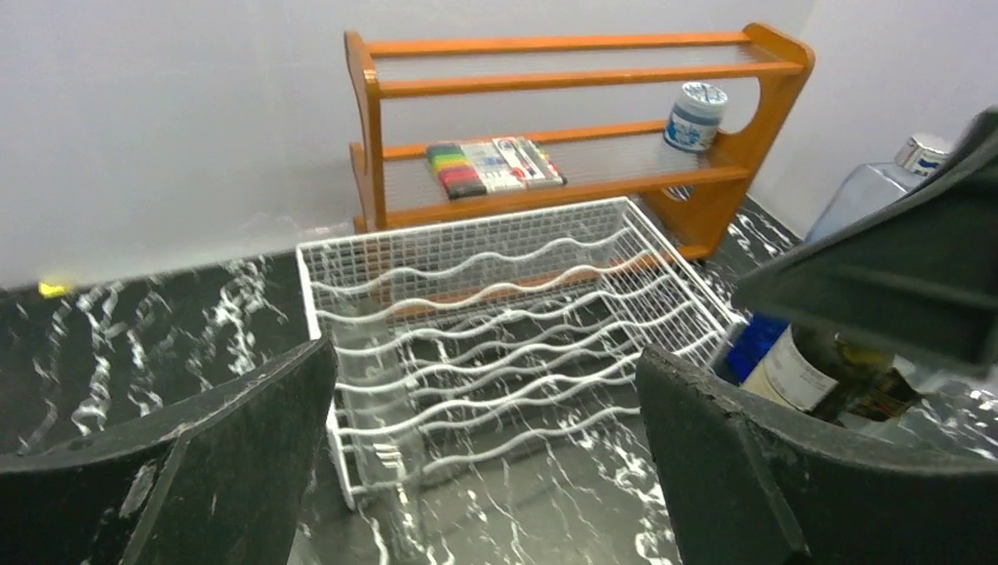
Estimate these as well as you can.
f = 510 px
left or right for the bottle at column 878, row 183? right
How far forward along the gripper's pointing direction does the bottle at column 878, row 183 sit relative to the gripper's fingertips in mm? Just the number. 259
